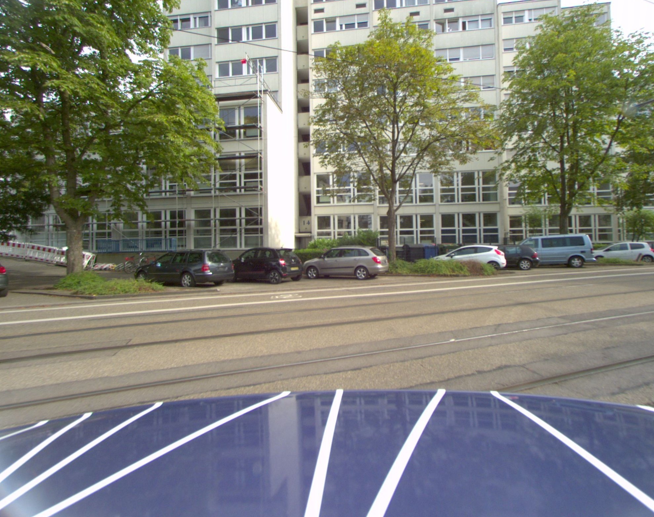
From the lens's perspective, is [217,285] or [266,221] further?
[266,221]

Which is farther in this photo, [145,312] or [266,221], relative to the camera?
[266,221]

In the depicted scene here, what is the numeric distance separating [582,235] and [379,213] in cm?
2486

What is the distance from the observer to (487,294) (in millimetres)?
11354

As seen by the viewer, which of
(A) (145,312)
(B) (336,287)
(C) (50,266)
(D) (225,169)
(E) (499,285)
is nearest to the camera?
(A) (145,312)

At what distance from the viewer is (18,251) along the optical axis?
2038cm

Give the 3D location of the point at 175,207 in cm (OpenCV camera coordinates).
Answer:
(-1034, -358, 2105)

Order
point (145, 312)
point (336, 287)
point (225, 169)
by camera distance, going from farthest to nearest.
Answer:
point (225, 169)
point (336, 287)
point (145, 312)

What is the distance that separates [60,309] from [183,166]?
23.9 feet

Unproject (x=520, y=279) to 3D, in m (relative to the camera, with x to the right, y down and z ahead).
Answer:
(10.87, 1.13, 16.47)

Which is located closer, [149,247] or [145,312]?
[145,312]

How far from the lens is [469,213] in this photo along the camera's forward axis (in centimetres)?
2587

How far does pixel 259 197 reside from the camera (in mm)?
19453

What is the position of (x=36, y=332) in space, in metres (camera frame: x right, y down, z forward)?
(-5.96, 1.49, 6.60)

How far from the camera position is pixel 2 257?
20.7 meters

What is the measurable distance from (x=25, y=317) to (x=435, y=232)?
88.0ft

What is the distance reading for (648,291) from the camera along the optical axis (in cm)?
1079

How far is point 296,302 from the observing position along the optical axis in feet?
29.2

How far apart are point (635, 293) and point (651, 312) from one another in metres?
3.98

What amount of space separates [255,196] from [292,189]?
19.5 ft

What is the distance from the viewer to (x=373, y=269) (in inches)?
509

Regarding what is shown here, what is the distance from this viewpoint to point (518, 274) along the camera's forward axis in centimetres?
1638

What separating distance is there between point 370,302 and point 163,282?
7893mm
